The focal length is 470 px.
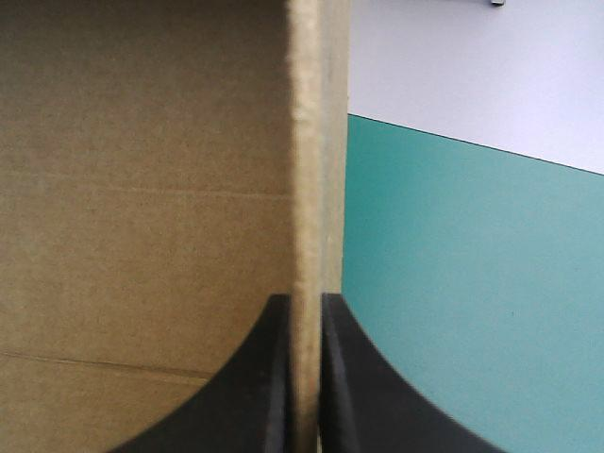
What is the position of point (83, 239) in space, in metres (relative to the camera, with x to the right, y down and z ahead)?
(-0.088, 0.014, 0.190)

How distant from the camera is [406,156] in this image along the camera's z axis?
644mm

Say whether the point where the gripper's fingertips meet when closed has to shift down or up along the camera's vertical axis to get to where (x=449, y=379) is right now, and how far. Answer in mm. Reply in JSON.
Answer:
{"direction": "down", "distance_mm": 144}

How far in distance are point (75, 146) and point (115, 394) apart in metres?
0.102

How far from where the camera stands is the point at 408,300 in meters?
0.526

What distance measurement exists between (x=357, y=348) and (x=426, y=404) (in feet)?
0.064

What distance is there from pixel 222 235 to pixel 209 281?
20 mm

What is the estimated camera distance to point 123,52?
0.591ft

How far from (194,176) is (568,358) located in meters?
0.442

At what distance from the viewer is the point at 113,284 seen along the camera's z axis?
192 millimetres

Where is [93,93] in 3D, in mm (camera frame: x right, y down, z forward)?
(-80, -43, 182)

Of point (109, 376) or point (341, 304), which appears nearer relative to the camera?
point (341, 304)

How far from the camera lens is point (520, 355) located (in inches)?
18.58

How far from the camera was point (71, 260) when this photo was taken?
0.191 metres

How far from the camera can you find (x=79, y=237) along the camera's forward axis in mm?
190

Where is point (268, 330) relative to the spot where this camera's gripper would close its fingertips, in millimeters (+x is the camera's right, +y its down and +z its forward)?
(-8, -6, -26)

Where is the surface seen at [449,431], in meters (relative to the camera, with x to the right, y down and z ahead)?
(0.020, 0.031, 0.065)

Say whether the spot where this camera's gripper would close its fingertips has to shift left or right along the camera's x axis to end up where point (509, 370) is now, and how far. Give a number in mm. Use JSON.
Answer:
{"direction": "right", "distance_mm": 205}

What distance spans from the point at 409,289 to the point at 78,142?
16.77 inches

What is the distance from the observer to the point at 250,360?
3.36 inches

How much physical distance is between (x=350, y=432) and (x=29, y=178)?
0.174 meters

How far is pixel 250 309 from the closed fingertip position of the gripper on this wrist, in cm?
7.5

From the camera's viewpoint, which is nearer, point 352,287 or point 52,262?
point 52,262

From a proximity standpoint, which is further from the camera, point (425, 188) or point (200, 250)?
point (425, 188)

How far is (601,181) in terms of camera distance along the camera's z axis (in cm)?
56.5

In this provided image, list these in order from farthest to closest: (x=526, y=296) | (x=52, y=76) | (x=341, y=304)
(x=526, y=296), (x=52, y=76), (x=341, y=304)

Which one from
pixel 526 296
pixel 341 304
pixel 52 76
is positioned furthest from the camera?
pixel 526 296
